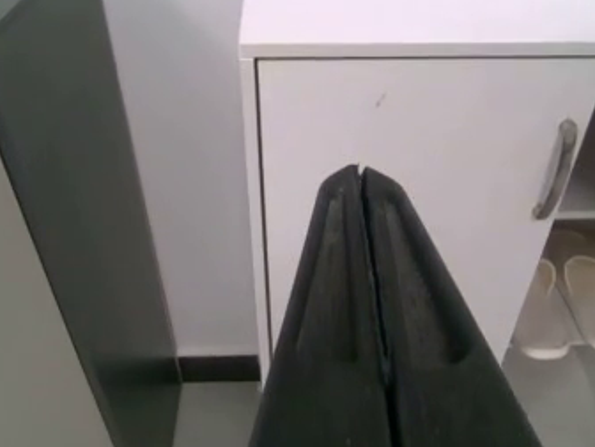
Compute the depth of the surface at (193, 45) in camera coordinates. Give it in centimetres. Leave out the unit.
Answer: 57
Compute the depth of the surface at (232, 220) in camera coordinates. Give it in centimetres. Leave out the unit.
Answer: 71
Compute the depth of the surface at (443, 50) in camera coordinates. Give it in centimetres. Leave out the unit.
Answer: 34
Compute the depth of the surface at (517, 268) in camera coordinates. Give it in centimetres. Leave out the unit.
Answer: 45
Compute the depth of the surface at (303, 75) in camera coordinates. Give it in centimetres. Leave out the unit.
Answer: 34
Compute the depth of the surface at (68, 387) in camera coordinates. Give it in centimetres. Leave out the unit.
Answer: 54
